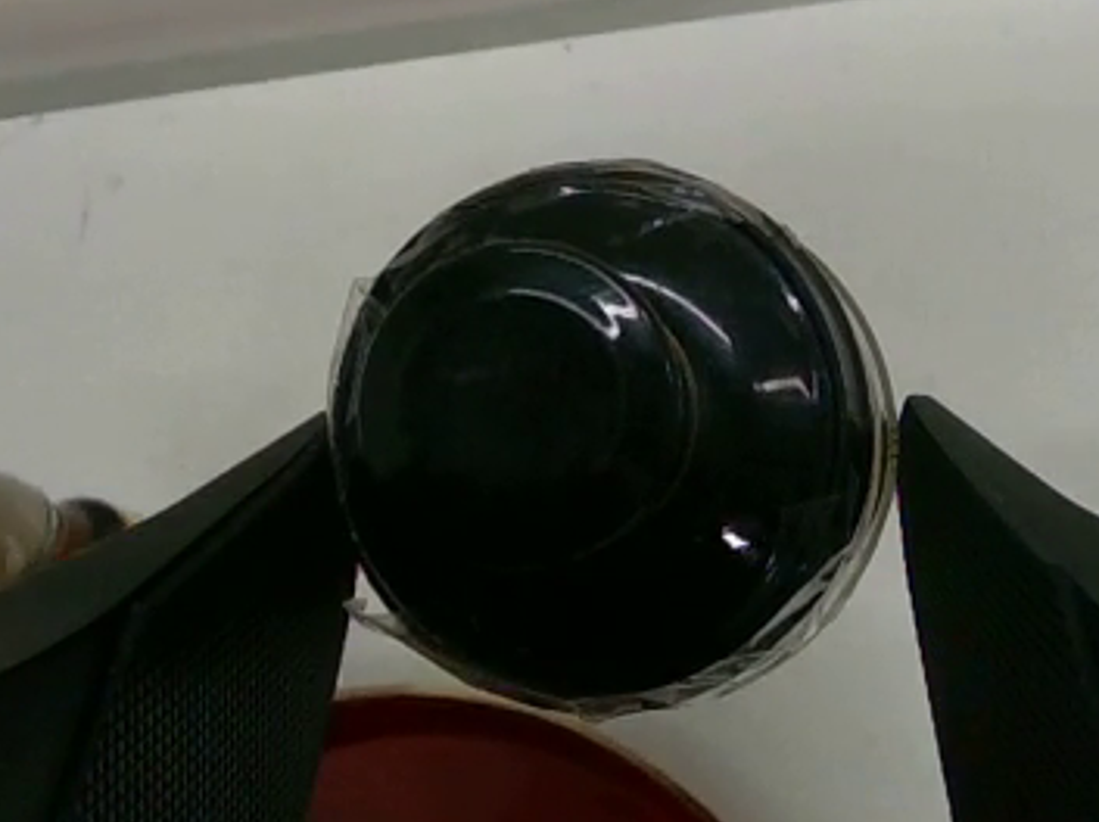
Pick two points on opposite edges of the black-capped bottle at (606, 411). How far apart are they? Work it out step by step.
Physical size ~ 5.9 cm
Endpoints: (541, 170), (685, 702)
Size in the image = sqrt((685 - 541)**2 + (702 - 170)**2) = 551 px
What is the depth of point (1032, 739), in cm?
9.2
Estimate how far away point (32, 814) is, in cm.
7.2
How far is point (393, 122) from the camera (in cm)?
51.1
